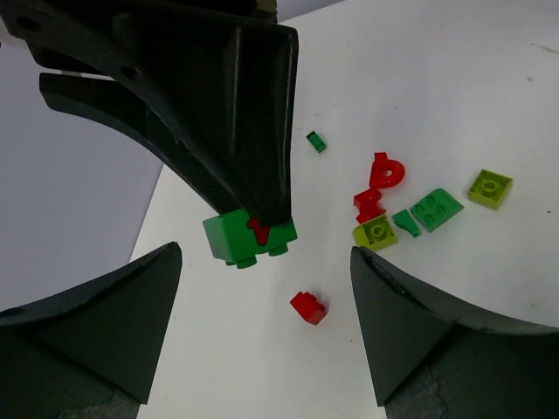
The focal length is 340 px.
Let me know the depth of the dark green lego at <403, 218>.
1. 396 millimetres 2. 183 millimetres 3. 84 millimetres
1
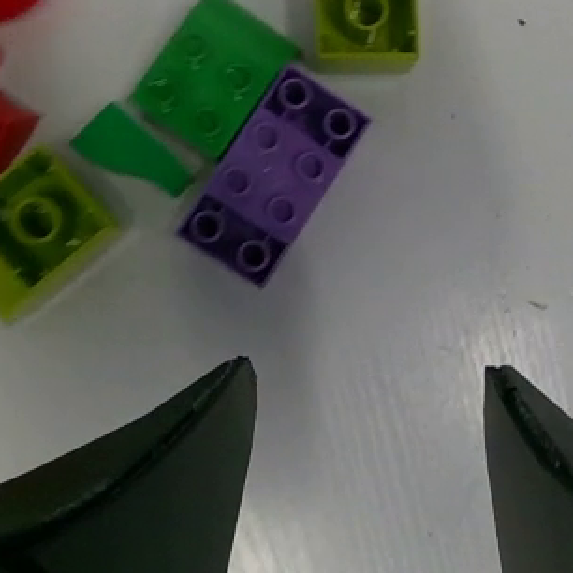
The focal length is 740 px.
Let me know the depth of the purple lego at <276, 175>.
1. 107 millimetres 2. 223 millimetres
2
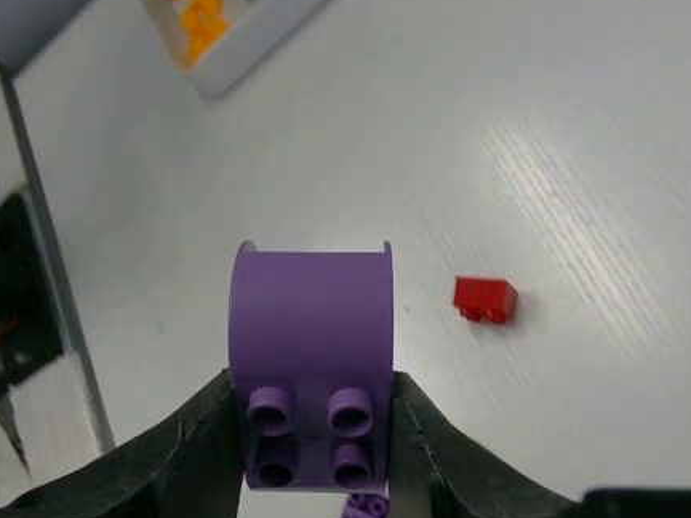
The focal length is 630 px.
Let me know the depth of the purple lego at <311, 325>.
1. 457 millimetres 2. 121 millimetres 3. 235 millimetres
2
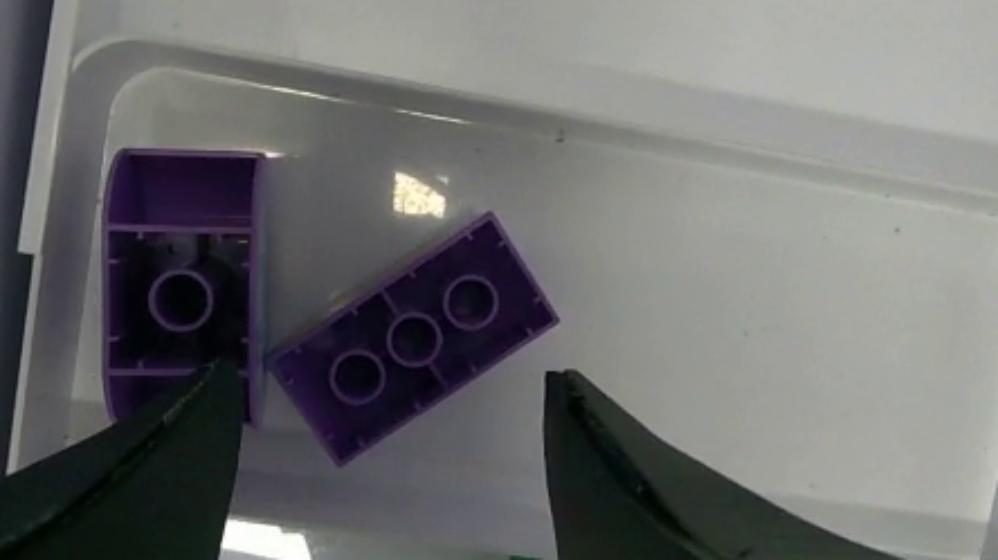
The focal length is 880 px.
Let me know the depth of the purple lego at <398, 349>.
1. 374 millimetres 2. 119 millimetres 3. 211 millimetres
3
